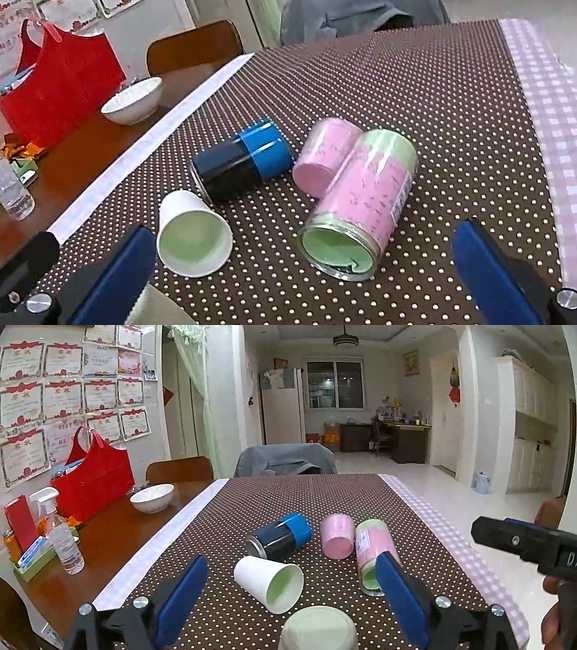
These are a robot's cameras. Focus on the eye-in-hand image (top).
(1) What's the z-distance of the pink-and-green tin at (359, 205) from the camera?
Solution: 27.7 cm
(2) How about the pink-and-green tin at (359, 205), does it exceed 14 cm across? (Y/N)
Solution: N
